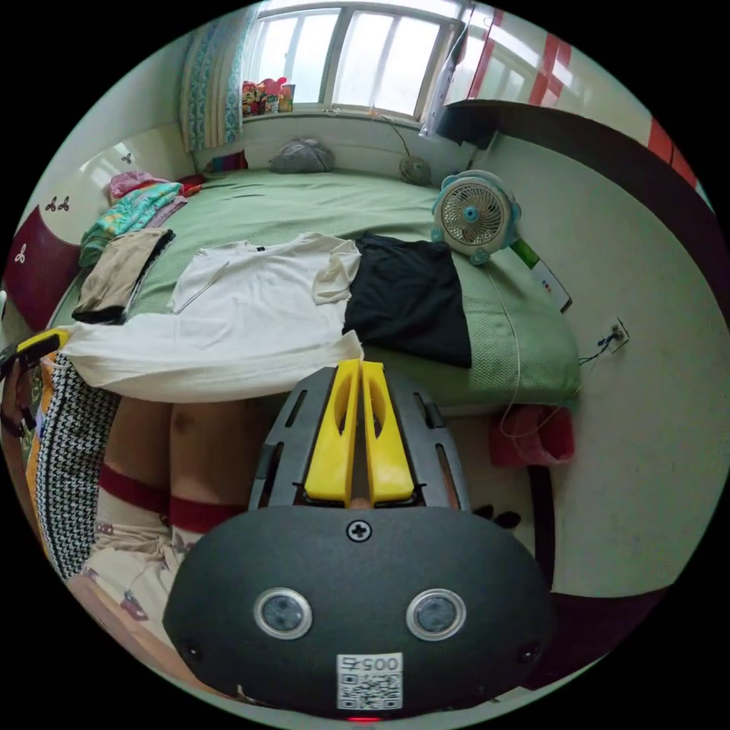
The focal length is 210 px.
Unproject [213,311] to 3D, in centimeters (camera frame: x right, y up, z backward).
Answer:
(-32.9, 12.4, -37.5)

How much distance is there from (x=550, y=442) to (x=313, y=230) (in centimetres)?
104.9

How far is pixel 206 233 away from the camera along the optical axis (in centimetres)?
50.2

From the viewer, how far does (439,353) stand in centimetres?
39.1

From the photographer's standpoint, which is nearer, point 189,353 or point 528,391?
point 189,353

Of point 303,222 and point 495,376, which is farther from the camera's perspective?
point 303,222

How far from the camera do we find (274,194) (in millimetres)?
727

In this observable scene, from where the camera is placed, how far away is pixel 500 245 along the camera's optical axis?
0.52 metres

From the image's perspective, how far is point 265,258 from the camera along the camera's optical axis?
1.496 ft

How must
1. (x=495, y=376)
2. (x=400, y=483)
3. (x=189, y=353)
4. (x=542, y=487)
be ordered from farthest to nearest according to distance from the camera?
1. (x=542, y=487)
2. (x=495, y=376)
3. (x=189, y=353)
4. (x=400, y=483)

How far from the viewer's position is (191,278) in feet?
1.32

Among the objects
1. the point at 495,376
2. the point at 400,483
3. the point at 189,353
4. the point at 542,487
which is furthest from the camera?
the point at 542,487

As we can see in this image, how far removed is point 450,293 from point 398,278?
13.3 centimetres

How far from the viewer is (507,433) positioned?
27.22 inches

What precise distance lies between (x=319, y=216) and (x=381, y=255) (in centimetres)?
32.5

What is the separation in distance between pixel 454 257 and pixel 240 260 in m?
0.63

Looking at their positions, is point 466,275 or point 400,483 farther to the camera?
point 466,275

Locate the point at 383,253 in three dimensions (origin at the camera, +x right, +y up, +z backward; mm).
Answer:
(43, 292, -491)

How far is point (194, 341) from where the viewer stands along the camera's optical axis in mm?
339

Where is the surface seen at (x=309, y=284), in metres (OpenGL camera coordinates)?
(-0.128, 0.190, -0.442)

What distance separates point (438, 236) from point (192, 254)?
0.78 metres

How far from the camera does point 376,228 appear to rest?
22.30 inches

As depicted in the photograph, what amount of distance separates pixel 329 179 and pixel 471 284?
104.2 centimetres
